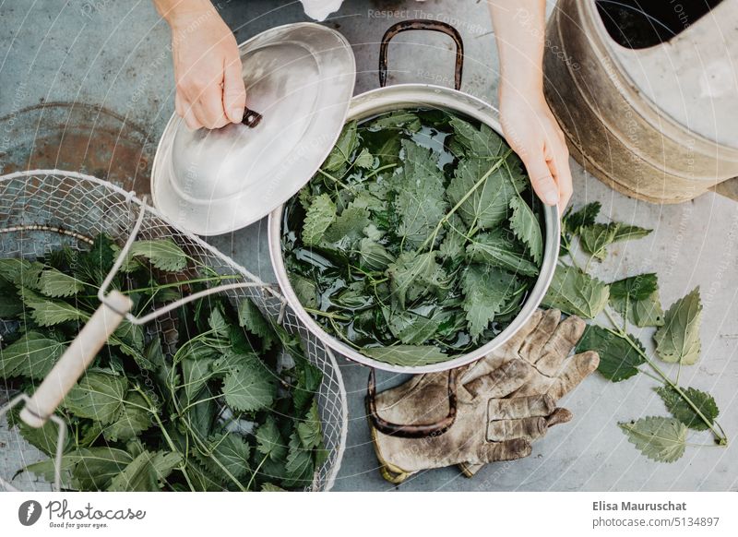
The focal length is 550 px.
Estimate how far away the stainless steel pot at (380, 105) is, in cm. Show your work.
Edge pixels: (458, 38), (288, 306)
Physical size ≈ 25.4 cm
Size in the image = √((458 - 288)² + (306 - 38)²) = 317 px
Depth = focal length × physical size / size in the image = 550 × 25.4 / 317 = 44.1 cm
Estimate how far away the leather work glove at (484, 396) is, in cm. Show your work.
Edge pixels: (378, 464), (596, 352)
Physical size ≈ 22.8 cm
Size in the image = √((596 - 378)² + (464 - 352)²) = 245 px
Depth = focal length × physical size / size in the image = 550 × 22.8 / 245 = 51.2 cm
